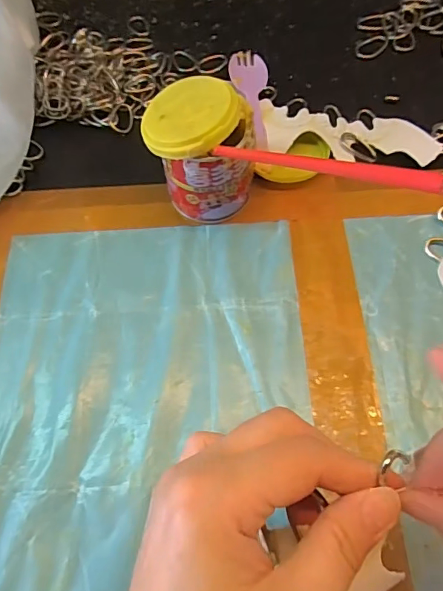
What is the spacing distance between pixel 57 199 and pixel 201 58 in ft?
0.616

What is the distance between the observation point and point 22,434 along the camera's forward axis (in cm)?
29.5

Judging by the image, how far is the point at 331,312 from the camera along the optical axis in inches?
12.52

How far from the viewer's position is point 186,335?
1.043ft

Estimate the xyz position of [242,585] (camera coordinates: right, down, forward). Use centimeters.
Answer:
(0.6, 8.6, 13.9)

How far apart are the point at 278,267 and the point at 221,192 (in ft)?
0.220

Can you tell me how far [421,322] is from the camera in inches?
12.26

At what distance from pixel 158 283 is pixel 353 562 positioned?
0.225 m

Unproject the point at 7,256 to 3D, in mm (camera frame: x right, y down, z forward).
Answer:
(-162, -30, 354)

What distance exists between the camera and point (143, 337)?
320 millimetres

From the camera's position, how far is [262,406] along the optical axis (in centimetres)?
29.3

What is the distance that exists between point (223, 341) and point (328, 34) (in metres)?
0.316

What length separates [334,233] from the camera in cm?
34.3

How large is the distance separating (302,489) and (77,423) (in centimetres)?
18.6

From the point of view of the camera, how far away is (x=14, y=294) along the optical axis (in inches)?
13.33

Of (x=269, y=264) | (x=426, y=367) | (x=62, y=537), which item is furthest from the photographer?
(x=269, y=264)

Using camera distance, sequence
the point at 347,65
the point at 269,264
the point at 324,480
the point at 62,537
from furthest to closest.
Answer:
the point at 347,65 > the point at 269,264 > the point at 62,537 > the point at 324,480

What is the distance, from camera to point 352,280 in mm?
327

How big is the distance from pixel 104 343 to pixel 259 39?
31.8 centimetres

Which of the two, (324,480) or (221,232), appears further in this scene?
(221,232)

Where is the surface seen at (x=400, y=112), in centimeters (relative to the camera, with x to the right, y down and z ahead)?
(15.0, -15.3, 39.0)

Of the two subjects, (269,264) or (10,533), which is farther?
(269,264)

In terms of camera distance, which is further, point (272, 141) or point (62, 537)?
point (272, 141)
